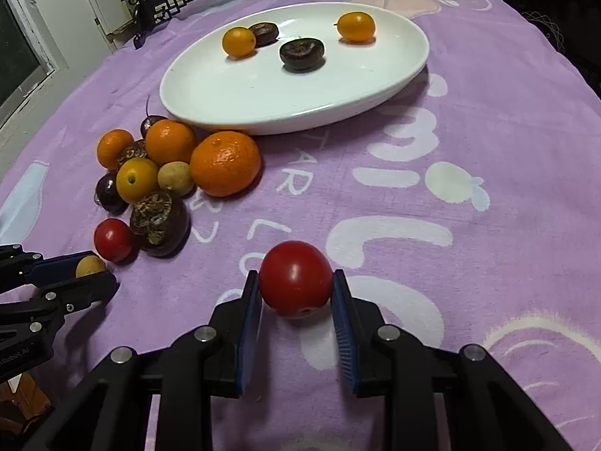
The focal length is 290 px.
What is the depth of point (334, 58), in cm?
25.4
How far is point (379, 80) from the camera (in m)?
0.217
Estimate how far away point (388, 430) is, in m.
0.045
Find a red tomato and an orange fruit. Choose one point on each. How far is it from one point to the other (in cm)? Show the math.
Red tomato: at (295, 277), depth ≈ 10.4 cm
Orange fruit: at (225, 163), depth ≈ 16.3 cm
Offset in the image plane ≈ 6.6 cm
Depth offset = 16.3 − 10.4 = 5.9 cm
Straight-line distance = √(offset in the image plane² + depth offset²) = √(6.6² + 5.9²) = 8.9 cm
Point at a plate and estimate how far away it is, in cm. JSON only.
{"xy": [212, 91], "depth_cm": 25.6}
